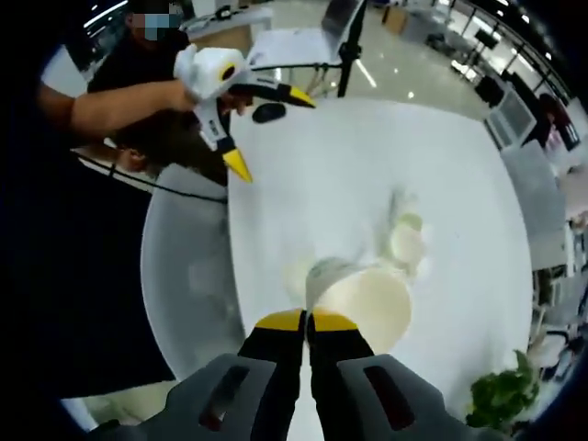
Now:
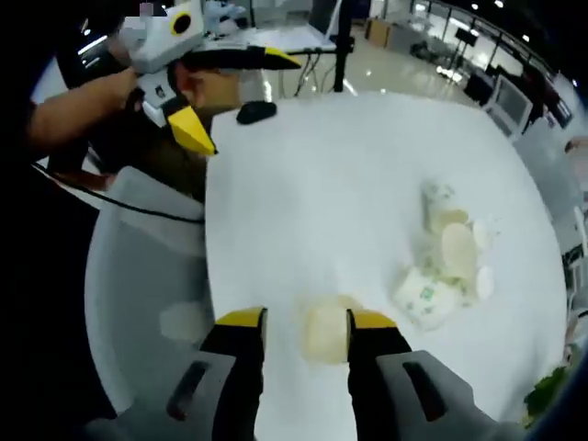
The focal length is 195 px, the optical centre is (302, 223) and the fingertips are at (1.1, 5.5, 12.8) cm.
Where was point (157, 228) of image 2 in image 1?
[191, 205]
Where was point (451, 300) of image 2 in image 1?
[398, 279]
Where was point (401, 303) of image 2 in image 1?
[359, 274]
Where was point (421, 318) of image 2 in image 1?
[371, 288]
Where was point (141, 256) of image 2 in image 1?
[181, 227]
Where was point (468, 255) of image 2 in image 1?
[412, 249]
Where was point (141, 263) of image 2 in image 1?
[181, 231]
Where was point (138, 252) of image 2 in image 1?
[179, 224]
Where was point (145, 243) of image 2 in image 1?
[184, 217]
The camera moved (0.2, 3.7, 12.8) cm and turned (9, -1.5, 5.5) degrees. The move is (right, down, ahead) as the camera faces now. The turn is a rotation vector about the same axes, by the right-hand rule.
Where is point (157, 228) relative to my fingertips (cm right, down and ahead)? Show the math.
In image 1: (191, 205)
Lens distortion: too large to triangulate
Depth by eye ≈ 23.0 cm
Right of the camera ≈ -21.5 cm
Down from the camera ≈ 0.7 cm
Offset = (right, down, depth) − fingertips = (-21.5, 0.7, 23.0) − (1.1, 5.5, 12.8) = (-22.6, -4.8, 10.2) cm
Between the fingers? no
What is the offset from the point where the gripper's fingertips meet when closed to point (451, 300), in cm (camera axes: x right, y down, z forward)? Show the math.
In image 1: (398, 279)
Lens distortion: too large to triangulate
Depth by eye ≈ 17.8 cm
Right of the camera ≈ 18.7 cm
Down from the camera ≈ 9.7 cm
Offset = (right, down, depth) − fingertips = (18.7, 9.7, 17.8) − (1.1, 5.5, 12.8) = (17.6, 4.2, 5.0) cm
Between the fingers? no
